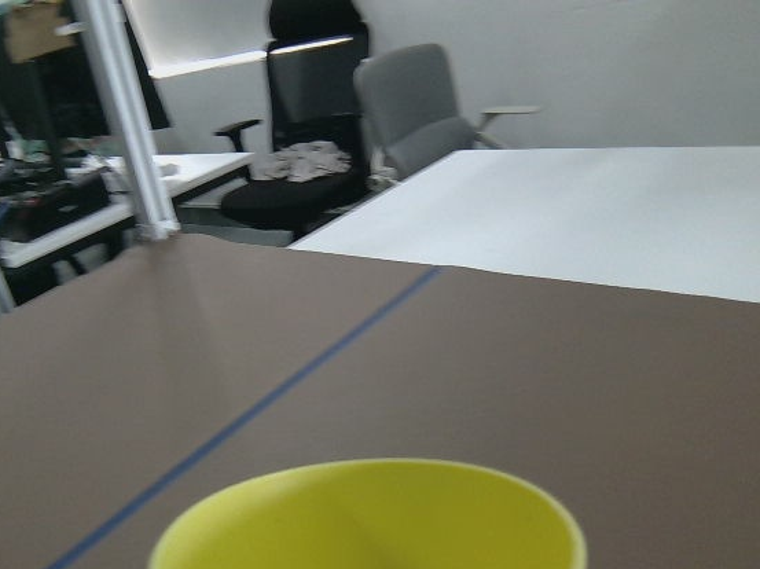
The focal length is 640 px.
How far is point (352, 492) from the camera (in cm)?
14.5
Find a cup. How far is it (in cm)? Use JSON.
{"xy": [380, 557], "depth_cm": 14.4}
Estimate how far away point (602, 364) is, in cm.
39.5
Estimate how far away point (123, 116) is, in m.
0.783
